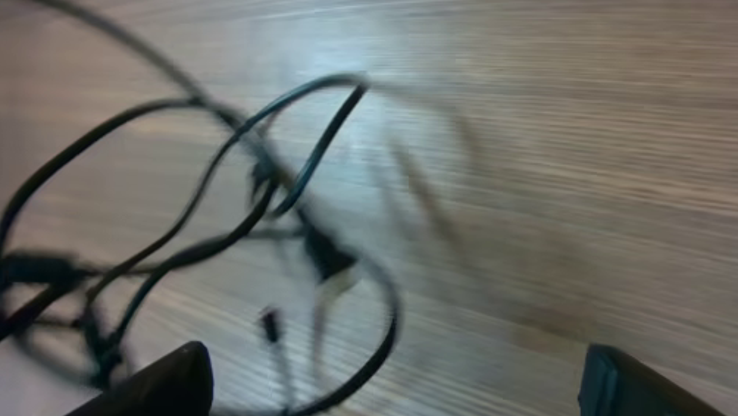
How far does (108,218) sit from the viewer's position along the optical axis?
1.577ft

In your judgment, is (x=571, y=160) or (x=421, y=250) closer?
(x=571, y=160)

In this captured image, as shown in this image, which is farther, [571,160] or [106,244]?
[106,244]

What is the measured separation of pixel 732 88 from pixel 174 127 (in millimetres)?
407

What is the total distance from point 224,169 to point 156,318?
15.7 centimetres

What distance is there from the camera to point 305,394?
0.36m

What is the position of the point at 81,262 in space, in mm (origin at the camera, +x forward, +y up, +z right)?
(506, -55, -290)

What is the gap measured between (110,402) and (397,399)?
0.897ft

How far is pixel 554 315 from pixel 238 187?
0.837 ft

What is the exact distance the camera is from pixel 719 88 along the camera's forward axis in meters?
0.22

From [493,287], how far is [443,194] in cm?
6.4

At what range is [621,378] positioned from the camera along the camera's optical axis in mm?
80

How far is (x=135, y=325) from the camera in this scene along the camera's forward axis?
463mm

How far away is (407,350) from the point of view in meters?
0.32

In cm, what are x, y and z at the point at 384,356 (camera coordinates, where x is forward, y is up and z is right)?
(32.4, -10.0, 1.1)

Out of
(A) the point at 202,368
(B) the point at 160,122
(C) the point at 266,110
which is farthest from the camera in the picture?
(B) the point at 160,122

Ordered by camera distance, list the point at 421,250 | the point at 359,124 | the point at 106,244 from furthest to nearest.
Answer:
the point at 106,244 > the point at 359,124 > the point at 421,250

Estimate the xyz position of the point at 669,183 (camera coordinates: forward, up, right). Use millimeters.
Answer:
(233, 13, 155)

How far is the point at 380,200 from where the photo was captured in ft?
1.06

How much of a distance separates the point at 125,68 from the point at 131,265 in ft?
0.61

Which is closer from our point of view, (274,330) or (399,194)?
(399,194)

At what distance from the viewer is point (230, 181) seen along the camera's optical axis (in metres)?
0.40

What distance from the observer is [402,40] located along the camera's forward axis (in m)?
0.31
